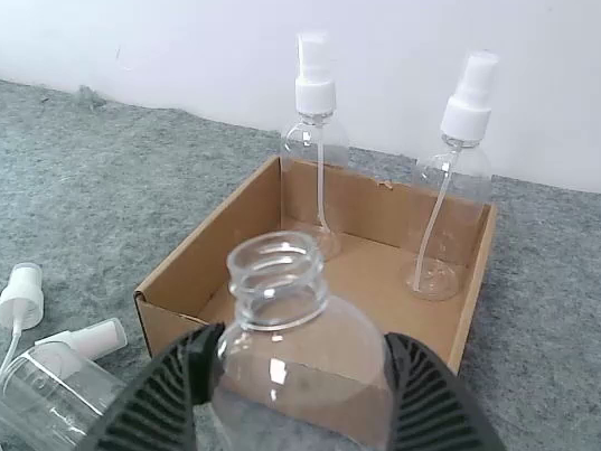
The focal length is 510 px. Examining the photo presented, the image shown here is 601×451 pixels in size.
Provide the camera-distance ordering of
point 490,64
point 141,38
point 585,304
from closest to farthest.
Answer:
point 490,64 < point 585,304 < point 141,38

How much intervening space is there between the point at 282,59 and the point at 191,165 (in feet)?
0.431

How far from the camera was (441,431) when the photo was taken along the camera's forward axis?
0.089 m

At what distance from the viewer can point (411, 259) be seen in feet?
1.079

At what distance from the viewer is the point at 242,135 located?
0.510m

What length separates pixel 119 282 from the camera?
1.159 feet

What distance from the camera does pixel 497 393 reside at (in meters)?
0.282

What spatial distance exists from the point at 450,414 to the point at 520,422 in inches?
8.30

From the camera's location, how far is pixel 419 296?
329 millimetres

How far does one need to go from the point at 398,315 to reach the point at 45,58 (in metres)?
0.510

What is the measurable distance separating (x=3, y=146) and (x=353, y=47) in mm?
346

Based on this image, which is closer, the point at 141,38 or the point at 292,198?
the point at 292,198

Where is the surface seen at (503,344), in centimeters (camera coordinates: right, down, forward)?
(12.4, 7.2, 30.7)

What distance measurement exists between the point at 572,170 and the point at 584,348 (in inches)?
7.99

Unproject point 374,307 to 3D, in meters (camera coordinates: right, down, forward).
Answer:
(0.049, 0.054, 0.331)

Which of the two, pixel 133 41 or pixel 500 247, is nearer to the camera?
pixel 500 247

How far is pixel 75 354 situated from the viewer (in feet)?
0.869

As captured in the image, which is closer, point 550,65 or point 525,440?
point 525,440

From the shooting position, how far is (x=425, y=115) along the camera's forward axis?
467 millimetres

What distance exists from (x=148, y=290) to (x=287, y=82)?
0.305 meters

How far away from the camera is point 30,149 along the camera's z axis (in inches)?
19.40

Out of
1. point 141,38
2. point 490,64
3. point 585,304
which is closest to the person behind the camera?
point 490,64

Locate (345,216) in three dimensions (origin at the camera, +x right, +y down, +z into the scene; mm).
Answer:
(32, -6, 365)
